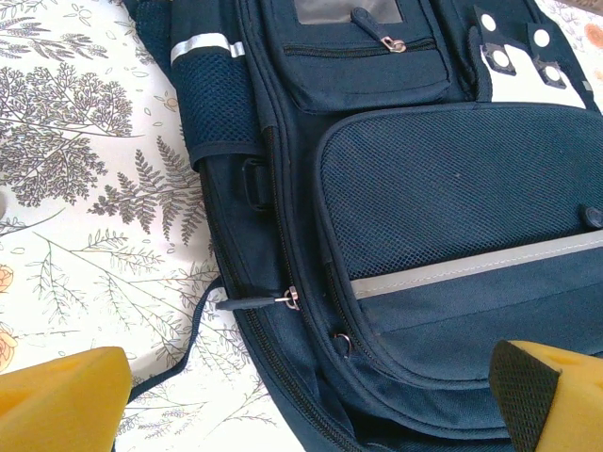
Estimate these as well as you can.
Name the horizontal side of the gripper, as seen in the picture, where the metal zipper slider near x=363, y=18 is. right
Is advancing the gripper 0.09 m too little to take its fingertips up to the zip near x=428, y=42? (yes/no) yes
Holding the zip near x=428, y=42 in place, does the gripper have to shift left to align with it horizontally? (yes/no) no
